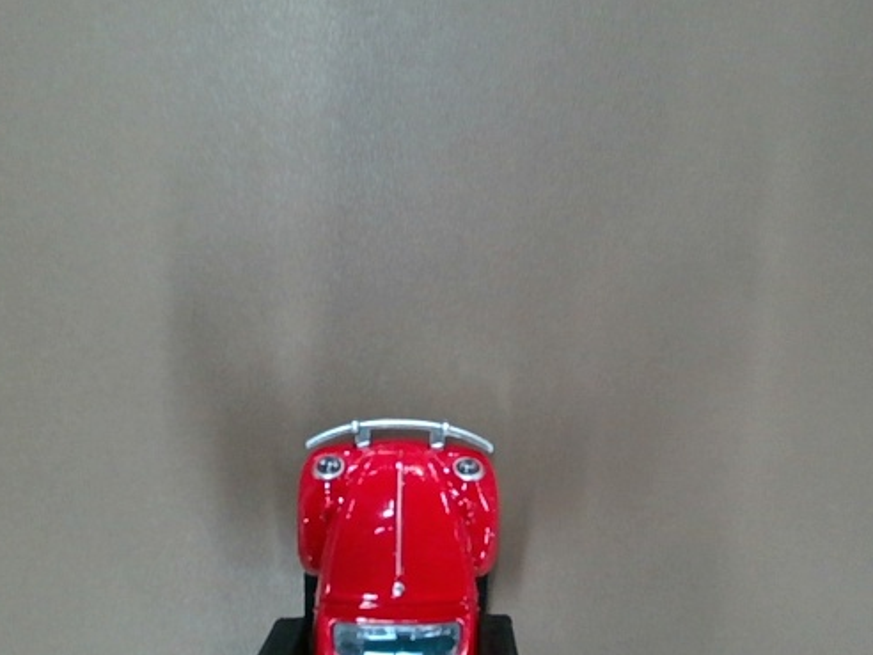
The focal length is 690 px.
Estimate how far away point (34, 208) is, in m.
0.157
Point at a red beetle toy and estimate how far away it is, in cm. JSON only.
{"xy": [398, 503], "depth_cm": 14.0}
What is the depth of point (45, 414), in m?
0.163
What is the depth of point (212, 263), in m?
0.161
